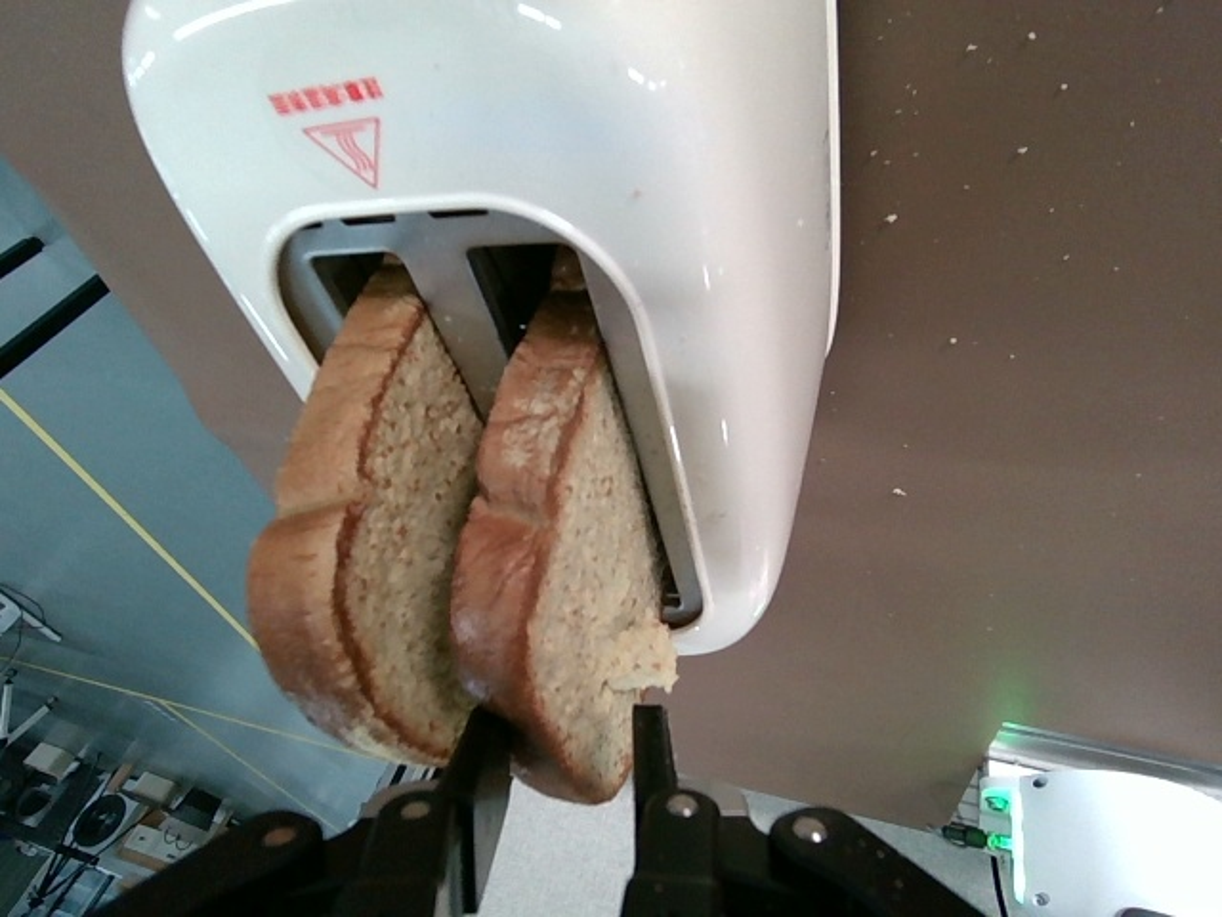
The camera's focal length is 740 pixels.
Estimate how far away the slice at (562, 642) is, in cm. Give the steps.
Real size ≈ 9.7 cm
Edges: (515, 353), (588, 800)
Size in the image = √((588 − 515)² + (800 − 353)²) = 453 px
Distance = focal length × real size / size in the image = 740 × 9.7 / 453 = 15.8 cm
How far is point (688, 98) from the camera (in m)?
0.120
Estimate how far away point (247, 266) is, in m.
0.168
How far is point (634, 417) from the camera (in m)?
0.168
